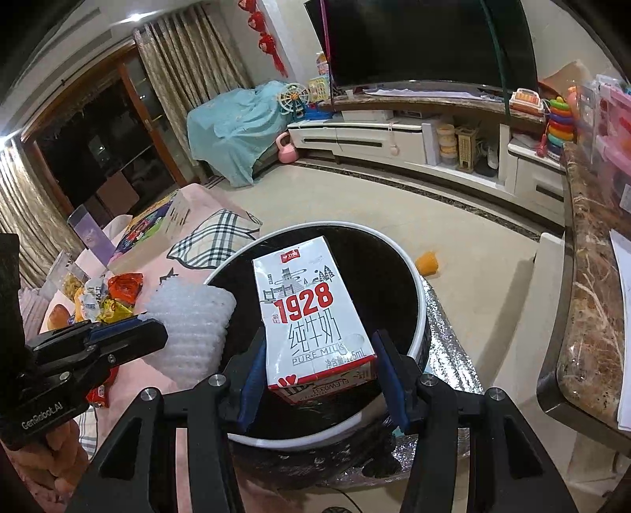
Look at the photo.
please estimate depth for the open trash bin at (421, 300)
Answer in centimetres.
13.9 cm
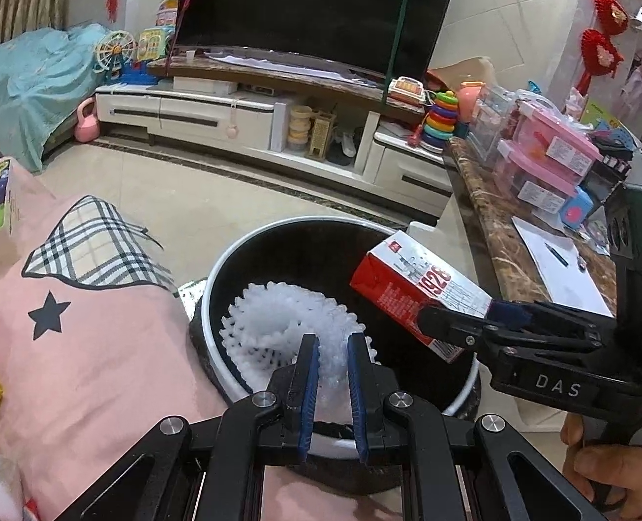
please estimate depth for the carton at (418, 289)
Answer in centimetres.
17.4 cm
